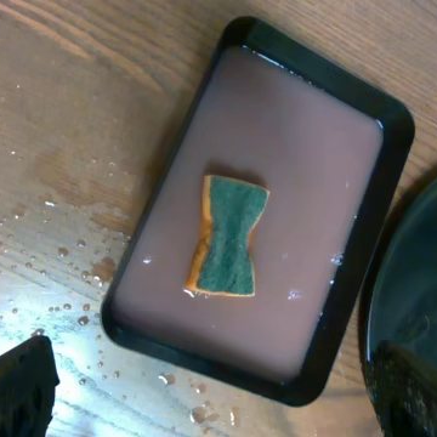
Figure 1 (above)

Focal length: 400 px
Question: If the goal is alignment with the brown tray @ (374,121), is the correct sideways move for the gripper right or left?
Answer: right

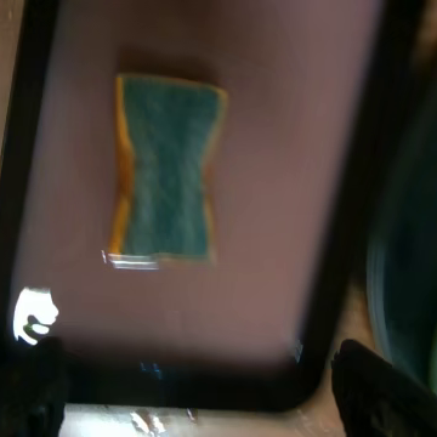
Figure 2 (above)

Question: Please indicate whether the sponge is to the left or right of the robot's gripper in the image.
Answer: left

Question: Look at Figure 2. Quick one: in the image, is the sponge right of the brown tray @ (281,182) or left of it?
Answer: left

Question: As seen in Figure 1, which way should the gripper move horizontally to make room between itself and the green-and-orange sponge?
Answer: left

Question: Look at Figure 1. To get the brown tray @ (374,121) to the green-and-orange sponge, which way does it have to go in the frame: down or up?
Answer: down

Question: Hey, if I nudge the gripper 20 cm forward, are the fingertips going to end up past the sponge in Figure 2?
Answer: yes

